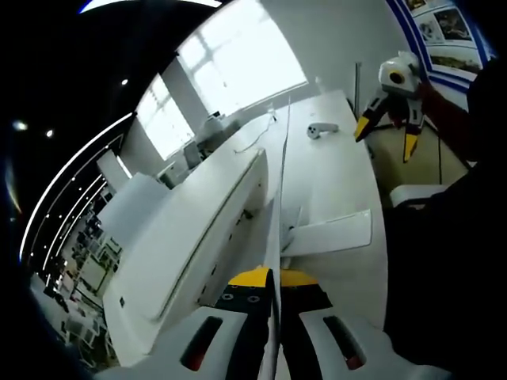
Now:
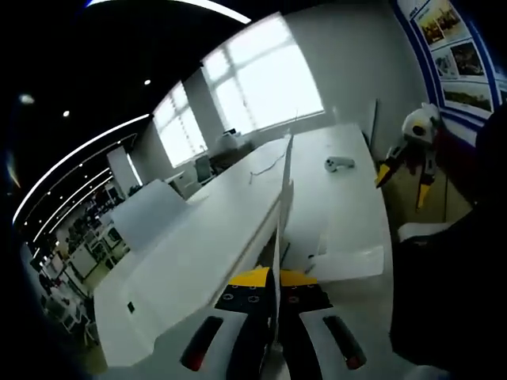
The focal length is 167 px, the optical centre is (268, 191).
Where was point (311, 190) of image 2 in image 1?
[294, 159]
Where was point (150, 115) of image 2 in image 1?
[133, 113]
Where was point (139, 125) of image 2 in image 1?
[124, 125]
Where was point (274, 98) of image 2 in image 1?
[254, 75]
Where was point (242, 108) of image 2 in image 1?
[223, 90]
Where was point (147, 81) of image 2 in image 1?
[124, 81]
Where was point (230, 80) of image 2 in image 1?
[208, 64]
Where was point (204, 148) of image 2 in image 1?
[191, 135]
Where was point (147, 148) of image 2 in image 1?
[135, 146]
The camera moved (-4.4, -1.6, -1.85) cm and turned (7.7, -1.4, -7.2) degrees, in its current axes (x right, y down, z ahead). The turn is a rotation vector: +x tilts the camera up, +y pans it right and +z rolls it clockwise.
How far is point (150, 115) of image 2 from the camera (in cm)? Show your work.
Same point in image 1: (133, 113)
Lens distortion: too large to triangulate
Depth ≈ 328.9 cm
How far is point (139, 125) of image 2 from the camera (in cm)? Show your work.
Same point in image 1: (124, 125)
Lens distortion: too large to triangulate
Depth ≈ 358.6 cm
